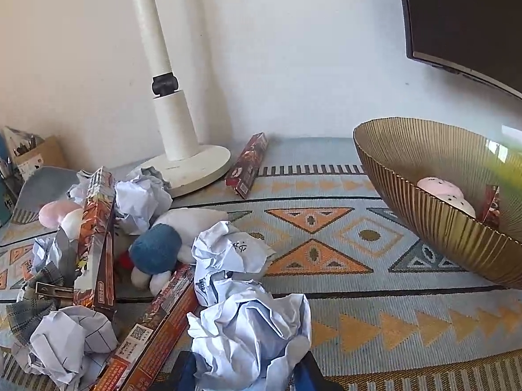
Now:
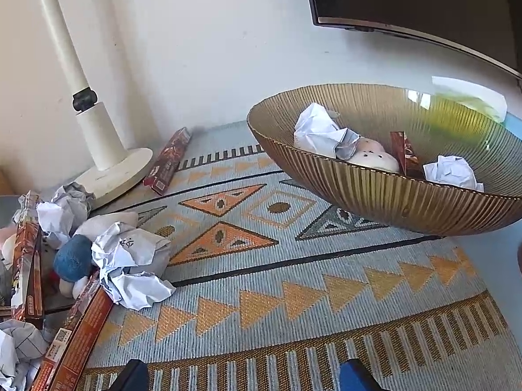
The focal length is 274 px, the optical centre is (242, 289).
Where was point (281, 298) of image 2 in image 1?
[379, 327]
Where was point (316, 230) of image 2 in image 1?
[406, 265]
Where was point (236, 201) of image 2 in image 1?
[327, 221]
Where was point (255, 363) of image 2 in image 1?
[357, 388]
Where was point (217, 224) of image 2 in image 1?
[310, 241]
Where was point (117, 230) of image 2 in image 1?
[225, 229]
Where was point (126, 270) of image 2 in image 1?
[228, 275]
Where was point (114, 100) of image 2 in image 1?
[192, 91]
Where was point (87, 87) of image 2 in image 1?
[170, 71]
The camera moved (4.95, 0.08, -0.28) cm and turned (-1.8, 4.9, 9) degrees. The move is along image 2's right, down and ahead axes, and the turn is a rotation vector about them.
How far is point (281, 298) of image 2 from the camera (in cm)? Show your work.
Same point in image 1: (379, 327)
Lens distortion: too large to triangulate
Depth ≈ 16.1 cm
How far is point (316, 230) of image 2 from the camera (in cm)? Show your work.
Same point in image 1: (406, 265)
Lens distortion: too large to triangulate
Depth ≈ 19.2 cm
